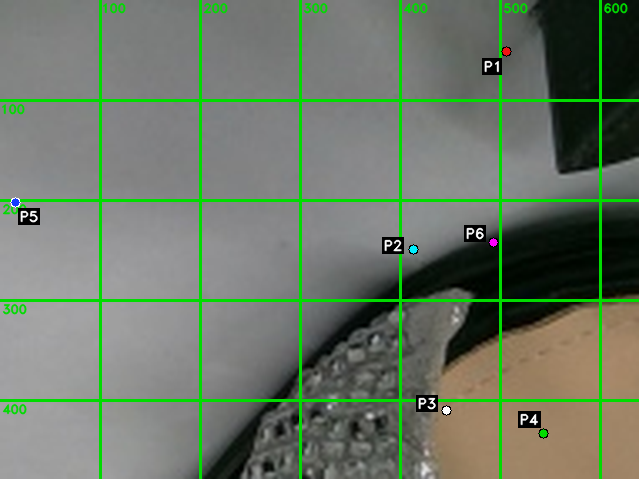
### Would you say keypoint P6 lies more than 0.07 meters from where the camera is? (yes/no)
Yes

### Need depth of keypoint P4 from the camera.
0.114 meters

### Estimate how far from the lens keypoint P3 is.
0.111 meters

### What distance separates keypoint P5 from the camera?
0.104 meters

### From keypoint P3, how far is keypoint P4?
0.016 meters

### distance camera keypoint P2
0.113 meters

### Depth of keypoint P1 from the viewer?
0.099 meters

